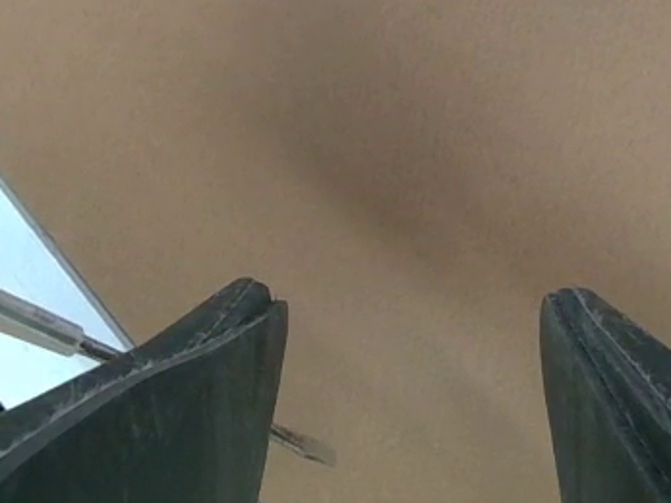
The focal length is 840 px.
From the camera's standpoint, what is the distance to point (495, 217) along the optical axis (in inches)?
9.43

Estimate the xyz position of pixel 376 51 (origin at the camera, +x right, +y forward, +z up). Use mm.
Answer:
(13, 260, 63)

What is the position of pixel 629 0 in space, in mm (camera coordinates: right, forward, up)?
(82, 224, 70)

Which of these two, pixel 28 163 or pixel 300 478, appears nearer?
pixel 300 478

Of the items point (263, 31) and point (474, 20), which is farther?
point (263, 31)

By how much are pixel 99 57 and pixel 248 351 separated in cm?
21.4

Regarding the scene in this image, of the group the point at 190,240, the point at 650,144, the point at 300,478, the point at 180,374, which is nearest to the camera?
the point at 180,374

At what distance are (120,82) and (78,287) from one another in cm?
7.5

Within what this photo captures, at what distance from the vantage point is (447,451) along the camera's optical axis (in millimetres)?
244

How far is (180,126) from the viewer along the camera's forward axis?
293 millimetres

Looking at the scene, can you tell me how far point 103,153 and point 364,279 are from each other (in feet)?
0.370

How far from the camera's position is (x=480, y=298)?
0.791ft

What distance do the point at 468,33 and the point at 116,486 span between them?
0.198m

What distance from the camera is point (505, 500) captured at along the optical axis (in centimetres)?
23.6

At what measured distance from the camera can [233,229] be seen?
0.281 meters

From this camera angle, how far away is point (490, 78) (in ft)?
0.794

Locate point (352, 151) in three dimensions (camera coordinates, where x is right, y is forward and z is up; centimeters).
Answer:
(0.6, 26.2, 3.1)

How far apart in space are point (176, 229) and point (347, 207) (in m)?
0.064

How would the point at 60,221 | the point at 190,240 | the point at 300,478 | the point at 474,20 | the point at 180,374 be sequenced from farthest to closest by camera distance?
the point at 60,221 → the point at 190,240 → the point at 300,478 → the point at 474,20 → the point at 180,374

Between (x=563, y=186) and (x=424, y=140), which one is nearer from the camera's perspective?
(x=563, y=186)

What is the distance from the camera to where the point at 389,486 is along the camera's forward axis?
9.94 inches

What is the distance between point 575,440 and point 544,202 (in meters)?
0.125

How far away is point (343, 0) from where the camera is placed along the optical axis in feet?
0.872
